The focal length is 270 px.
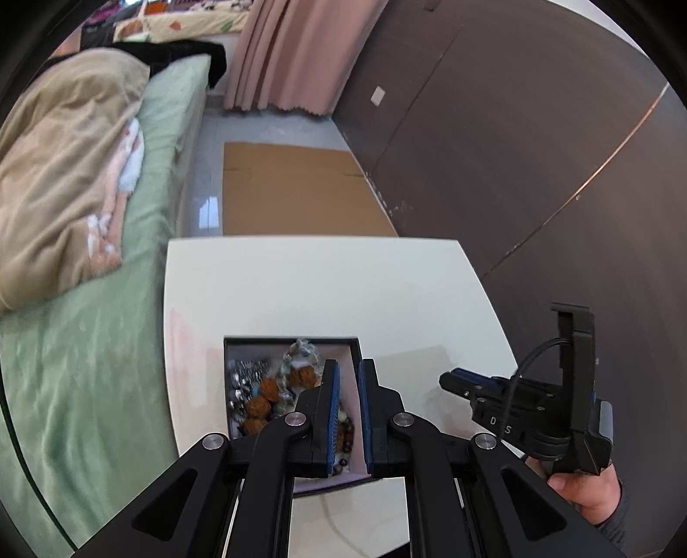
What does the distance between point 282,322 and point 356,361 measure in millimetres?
90

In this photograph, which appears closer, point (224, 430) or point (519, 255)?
point (224, 430)

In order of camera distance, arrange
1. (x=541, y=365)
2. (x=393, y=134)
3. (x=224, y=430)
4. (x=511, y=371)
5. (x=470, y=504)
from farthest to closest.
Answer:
(x=393, y=134), (x=541, y=365), (x=511, y=371), (x=224, y=430), (x=470, y=504)

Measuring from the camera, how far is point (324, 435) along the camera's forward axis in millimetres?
73

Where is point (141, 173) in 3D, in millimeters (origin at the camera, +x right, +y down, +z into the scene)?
(-302, -166, 296)

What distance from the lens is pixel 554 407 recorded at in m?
0.140

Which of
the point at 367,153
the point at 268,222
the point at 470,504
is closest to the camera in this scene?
the point at 470,504

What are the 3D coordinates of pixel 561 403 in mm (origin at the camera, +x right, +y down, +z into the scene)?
(153, 83, 125)

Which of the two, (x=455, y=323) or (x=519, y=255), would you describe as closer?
(x=455, y=323)

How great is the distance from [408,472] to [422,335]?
0.849ft

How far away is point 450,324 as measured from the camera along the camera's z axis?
334 mm

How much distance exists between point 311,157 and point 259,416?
1271mm

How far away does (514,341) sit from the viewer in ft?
2.140

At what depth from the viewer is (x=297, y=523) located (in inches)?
5.91

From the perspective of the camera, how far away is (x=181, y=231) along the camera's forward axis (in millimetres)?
493

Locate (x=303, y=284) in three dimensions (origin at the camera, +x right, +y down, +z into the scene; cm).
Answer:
(-4.3, 0.6, 28.7)

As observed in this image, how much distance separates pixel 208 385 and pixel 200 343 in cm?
3.9

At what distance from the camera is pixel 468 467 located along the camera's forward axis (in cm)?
5.7

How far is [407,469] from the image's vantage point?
6.2 centimetres

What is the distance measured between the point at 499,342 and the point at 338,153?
1280mm

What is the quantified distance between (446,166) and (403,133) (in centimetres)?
30.0

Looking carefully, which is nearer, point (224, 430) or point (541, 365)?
point (224, 430)

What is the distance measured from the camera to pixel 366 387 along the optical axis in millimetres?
98
